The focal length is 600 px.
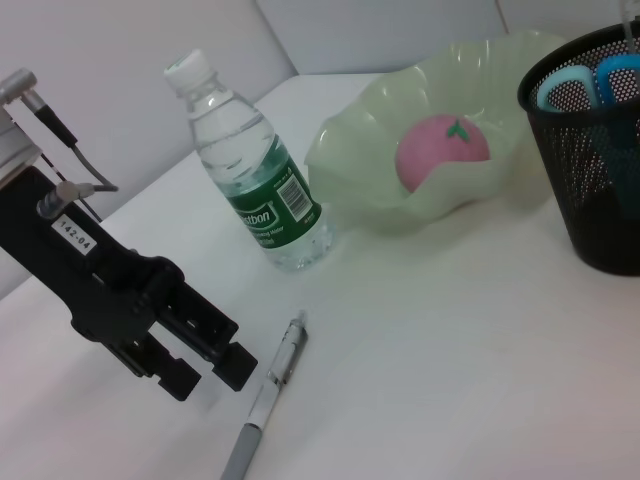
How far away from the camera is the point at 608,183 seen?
0.290 m

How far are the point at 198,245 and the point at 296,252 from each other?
17.4 cm

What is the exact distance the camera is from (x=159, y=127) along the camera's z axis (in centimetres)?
85.1

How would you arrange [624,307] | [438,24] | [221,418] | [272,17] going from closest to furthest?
[624,307]
[221,418]
[438,24]
[272,17]

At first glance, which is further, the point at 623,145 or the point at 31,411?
the point at 31,411

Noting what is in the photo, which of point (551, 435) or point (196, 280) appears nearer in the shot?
point (551, 435)

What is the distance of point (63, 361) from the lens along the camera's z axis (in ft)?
1.828

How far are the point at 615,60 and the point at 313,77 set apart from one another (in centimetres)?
63.9

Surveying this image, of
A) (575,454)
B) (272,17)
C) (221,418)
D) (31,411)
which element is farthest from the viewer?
(272,17)

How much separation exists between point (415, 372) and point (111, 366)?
285mm

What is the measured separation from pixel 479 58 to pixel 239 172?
235mm

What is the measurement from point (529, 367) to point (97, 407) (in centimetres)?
32.9

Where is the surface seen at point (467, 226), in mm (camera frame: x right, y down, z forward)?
(98, -11, 421)

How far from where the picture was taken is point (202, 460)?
0.369 m

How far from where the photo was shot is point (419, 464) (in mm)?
295

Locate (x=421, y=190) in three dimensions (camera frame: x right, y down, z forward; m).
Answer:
(0.061, -0.033, 0.388)

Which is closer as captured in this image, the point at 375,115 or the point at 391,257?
the point at 391,257

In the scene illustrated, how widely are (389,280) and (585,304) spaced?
0.133 meters

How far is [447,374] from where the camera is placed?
32.9cm

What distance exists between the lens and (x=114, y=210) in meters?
0.853

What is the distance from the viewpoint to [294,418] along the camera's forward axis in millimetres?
359

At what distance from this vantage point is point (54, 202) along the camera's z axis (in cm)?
29.5

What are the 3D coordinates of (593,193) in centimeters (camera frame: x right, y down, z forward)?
(13.0, -2.4, 29.9)
